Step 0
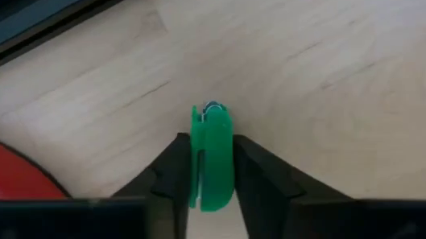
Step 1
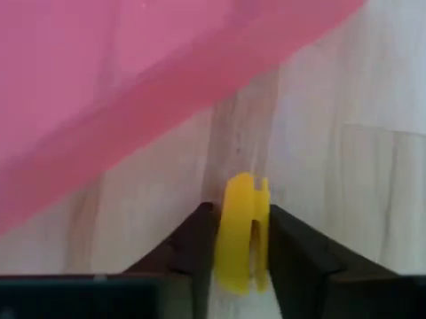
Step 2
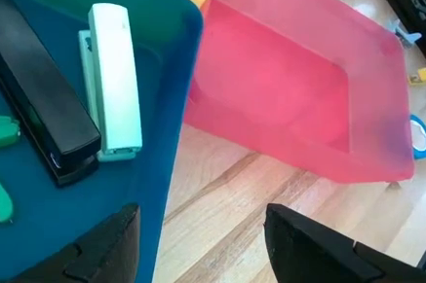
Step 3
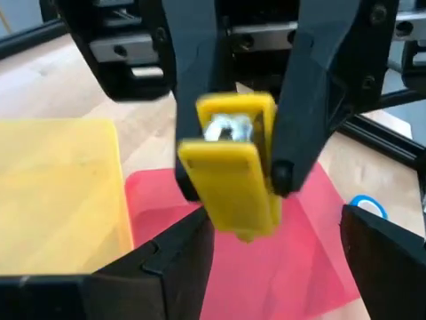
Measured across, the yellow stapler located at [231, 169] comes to 0.019 meters.
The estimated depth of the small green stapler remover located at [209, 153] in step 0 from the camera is 0.083 meters.
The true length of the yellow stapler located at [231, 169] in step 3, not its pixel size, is 0.035 meters.
